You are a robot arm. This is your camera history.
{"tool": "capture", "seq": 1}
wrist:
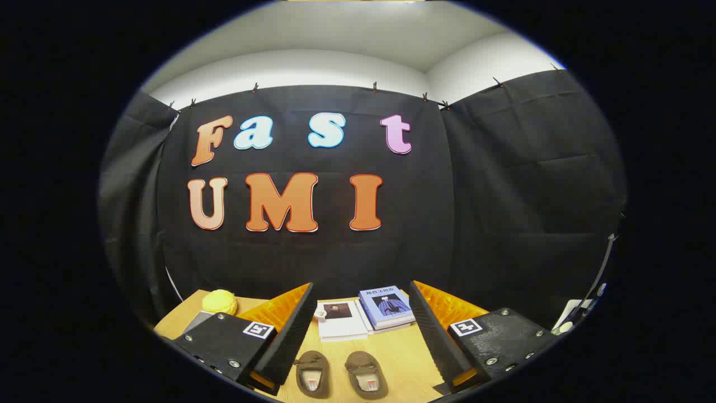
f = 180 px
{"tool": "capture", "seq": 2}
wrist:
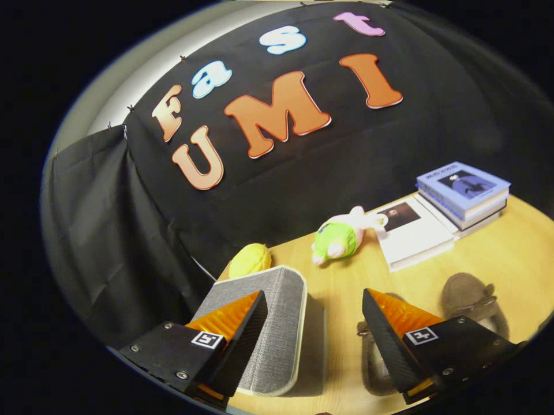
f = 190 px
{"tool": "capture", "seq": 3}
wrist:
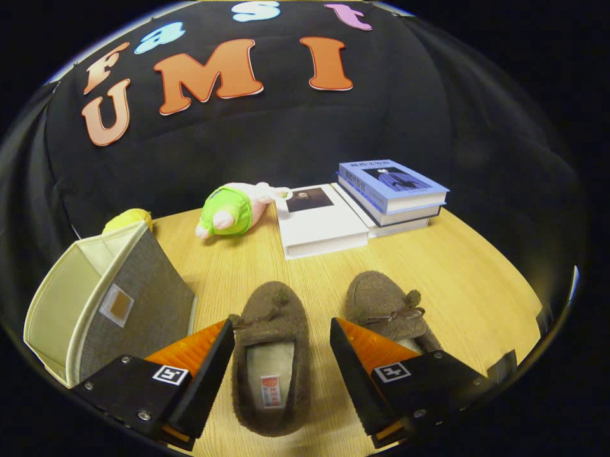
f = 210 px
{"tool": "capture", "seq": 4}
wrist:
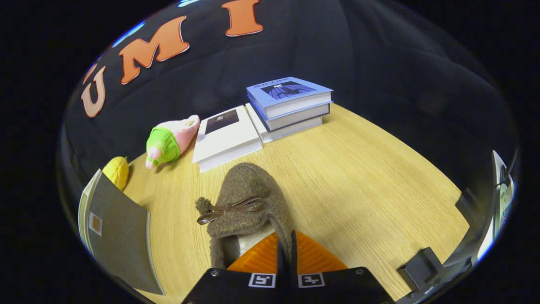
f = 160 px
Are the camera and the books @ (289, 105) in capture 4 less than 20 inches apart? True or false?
true

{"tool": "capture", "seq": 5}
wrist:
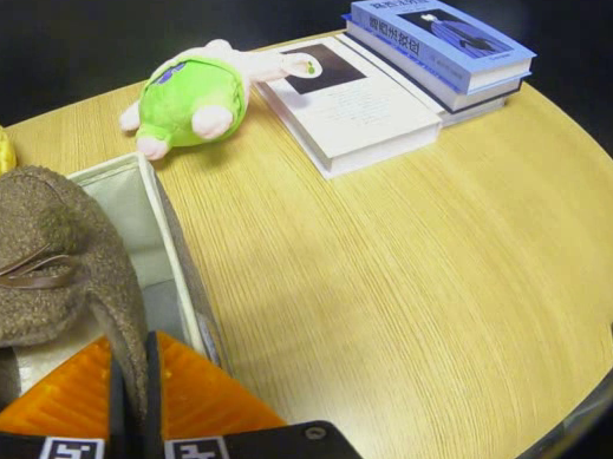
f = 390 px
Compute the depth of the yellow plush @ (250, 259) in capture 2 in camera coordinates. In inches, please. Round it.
23

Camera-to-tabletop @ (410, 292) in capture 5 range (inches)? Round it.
13

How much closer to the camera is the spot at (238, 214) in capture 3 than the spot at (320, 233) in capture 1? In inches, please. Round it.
18

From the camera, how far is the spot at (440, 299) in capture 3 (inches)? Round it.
9

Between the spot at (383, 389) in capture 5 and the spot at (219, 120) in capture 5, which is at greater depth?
spot at (219, 120) in capture 5

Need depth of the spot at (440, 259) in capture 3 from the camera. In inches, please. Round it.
12

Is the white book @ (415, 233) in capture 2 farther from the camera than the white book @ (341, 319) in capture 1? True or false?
false

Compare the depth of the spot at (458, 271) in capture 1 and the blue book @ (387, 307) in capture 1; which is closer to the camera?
blue book @ (387, 307) in capture 1

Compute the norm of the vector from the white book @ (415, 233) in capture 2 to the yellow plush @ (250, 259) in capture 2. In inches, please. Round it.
19

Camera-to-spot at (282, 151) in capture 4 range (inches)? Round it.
13

